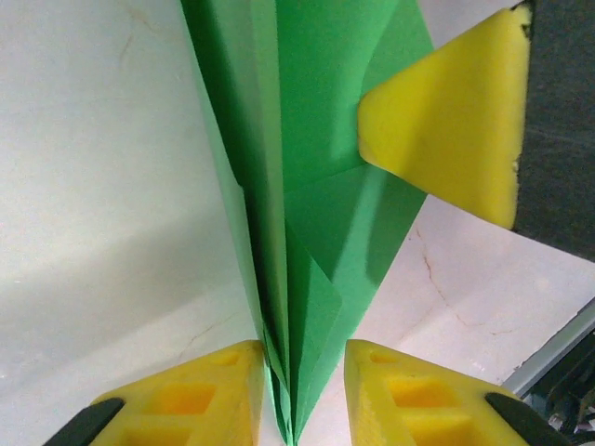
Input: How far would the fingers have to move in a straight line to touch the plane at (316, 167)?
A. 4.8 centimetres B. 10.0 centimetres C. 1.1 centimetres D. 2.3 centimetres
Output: A
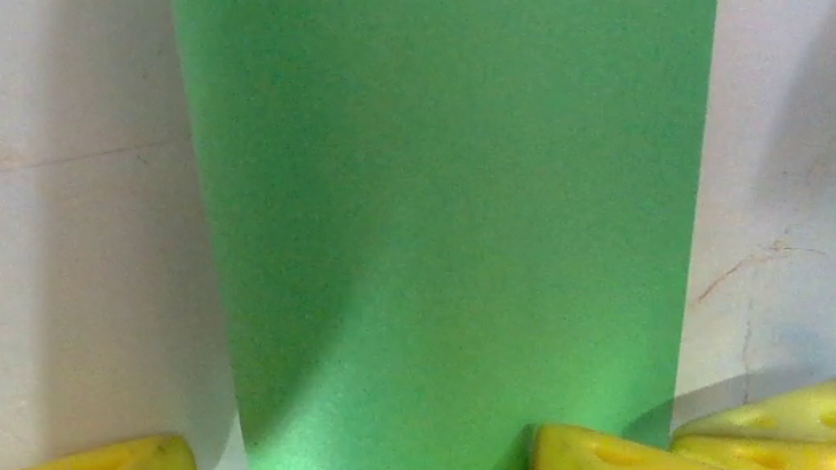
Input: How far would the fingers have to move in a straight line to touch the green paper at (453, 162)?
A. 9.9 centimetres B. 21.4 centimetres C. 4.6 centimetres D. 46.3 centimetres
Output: C
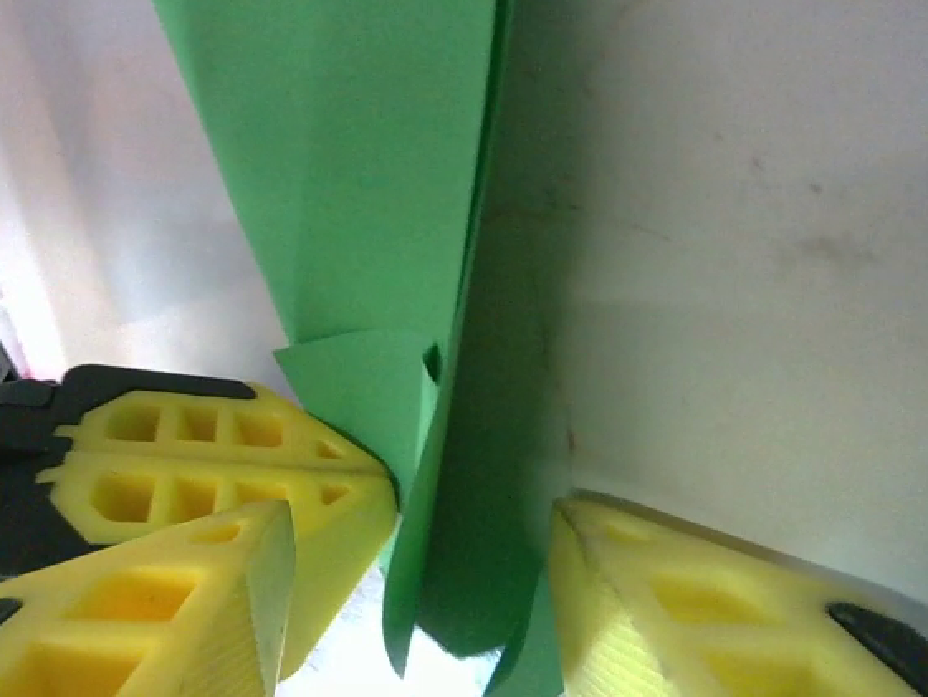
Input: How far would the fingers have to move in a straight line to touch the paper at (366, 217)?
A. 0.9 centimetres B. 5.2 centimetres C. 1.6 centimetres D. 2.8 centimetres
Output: B
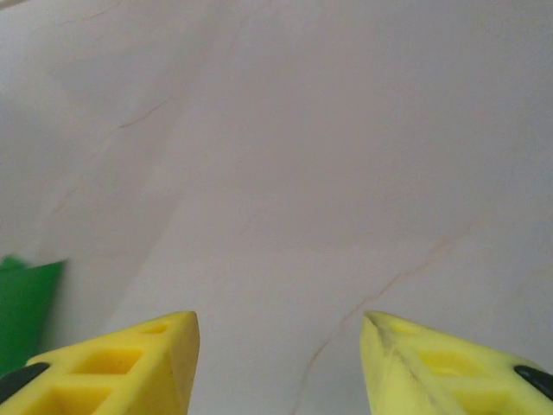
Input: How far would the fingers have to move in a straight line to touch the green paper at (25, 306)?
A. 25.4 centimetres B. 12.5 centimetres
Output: A
